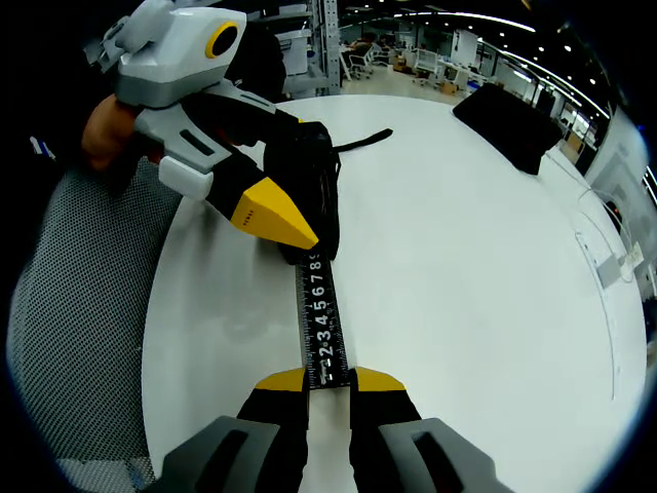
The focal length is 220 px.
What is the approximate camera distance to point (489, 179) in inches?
8.78

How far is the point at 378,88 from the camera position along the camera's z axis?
85.62 inches

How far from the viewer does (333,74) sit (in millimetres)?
683

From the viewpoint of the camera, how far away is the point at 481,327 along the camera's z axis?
0.436 feet

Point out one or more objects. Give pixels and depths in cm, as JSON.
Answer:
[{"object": "blade", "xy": [317, 308], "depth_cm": 12.2}]

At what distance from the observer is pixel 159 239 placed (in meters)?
0.203

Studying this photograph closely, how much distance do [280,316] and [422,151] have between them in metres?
0.264

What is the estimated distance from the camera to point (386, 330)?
0.139 m

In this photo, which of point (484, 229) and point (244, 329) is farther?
point (484, 229)

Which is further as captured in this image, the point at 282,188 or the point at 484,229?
the point at 484,229

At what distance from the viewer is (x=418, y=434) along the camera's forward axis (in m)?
0.044

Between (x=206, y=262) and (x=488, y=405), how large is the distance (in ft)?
0.853

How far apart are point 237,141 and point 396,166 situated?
172 millimetres

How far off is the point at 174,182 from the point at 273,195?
2.25 inches

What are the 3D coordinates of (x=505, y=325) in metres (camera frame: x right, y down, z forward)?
(0.145, 0.053, 0.131)

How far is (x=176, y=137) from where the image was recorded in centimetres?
8.2

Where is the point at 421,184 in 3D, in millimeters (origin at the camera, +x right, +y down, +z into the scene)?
(99, -83, 211)

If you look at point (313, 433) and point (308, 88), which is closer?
point (313, 433)
